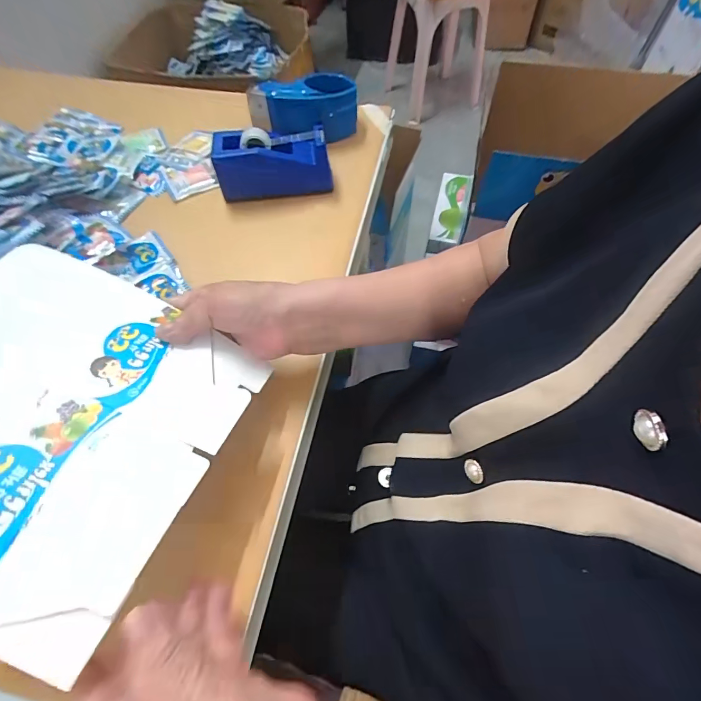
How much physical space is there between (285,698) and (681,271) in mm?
283

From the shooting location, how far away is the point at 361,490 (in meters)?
0.44

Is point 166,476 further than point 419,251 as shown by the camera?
No

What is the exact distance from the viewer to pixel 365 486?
1.418ft

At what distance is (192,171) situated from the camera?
558 mm

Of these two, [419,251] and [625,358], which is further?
[419,251]

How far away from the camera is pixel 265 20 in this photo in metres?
1.17

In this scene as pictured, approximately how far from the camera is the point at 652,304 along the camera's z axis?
176 mm

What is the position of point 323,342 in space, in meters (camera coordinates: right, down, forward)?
(-0.024, -0.007, 0.352)

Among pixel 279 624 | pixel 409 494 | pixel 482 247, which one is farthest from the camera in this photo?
pixel 279 624

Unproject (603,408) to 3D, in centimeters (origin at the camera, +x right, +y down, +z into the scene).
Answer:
(12.1, 2.8, 18.7)

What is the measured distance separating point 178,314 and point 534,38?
236.3 cm

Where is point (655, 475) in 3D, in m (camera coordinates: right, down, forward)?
(0.129, 0.053, 0.165)

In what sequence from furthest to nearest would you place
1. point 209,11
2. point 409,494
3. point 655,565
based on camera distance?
point 209,11, point 409,494, point 655,565

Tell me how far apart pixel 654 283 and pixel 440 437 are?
0.640 feet

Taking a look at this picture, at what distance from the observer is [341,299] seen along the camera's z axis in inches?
13.62

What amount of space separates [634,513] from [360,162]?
665 mm

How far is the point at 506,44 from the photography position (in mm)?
1747

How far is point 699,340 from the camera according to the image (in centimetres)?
15.5

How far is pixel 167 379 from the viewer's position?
1.022 ft

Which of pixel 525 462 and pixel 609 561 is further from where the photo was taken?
pixel 525 462

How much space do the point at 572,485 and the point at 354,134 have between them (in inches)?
23.14

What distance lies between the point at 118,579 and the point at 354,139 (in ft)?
2.06
